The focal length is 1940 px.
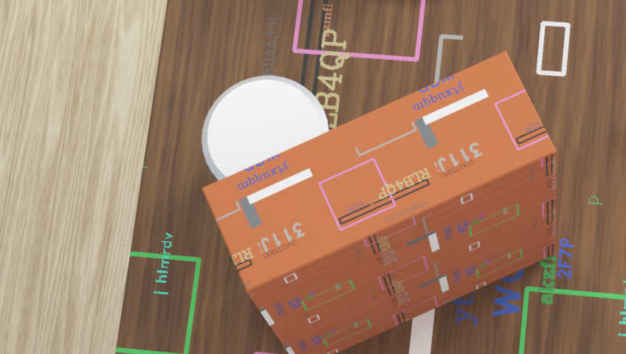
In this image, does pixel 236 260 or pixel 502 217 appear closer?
pixel 236 260

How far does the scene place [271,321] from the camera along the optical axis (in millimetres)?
1054

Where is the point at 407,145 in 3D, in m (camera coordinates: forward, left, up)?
(0.992, -0.049, 0.016)

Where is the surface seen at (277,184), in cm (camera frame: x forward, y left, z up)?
(99.5, 1.8, -0.4)

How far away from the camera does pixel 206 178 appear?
4.022 ft

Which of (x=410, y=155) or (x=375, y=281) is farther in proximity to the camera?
(x=375, y=281)

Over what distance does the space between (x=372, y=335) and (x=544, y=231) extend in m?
0.132

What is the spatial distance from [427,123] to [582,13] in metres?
0.269

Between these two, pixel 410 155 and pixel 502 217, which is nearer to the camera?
pixel 410 155

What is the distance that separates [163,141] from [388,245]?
0.269 m

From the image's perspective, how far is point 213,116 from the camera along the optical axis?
1.119 m

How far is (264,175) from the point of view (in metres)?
0.997

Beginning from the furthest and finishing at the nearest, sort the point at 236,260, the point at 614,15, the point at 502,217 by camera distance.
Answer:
the point at 614,15, the point at 502,217, the point at 236,260

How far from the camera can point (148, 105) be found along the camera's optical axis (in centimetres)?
191.7

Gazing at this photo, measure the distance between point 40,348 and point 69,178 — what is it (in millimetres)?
171

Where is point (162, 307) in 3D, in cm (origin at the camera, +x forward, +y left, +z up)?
(120.5, 9.4, -8.1)

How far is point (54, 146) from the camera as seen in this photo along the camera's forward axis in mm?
1917

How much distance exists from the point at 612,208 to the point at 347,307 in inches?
7.79

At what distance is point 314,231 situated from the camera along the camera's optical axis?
98.5 cm

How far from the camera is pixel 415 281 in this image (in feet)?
3.622

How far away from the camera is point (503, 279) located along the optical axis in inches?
46.63

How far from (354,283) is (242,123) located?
12.6 centimetres

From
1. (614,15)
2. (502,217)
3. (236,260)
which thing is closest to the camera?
(236,260)
